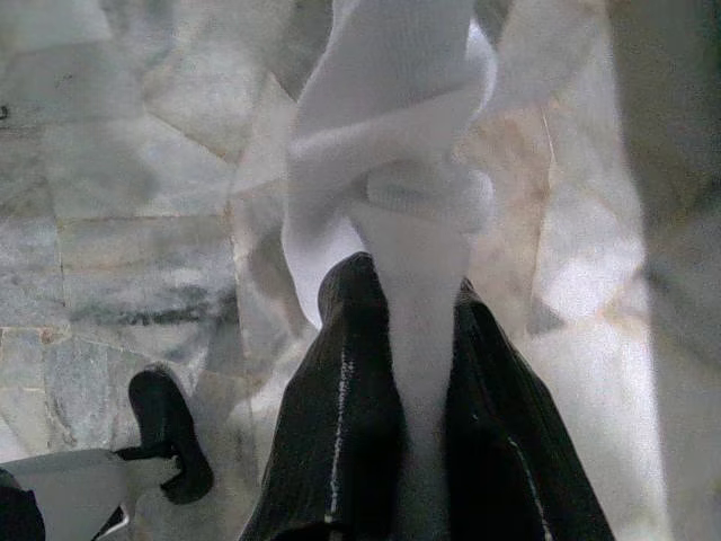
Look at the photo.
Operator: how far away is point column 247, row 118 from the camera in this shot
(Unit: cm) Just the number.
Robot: 69.3
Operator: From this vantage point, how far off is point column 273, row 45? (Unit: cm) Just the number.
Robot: 69.7
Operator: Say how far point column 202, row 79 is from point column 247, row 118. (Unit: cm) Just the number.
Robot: 9.7
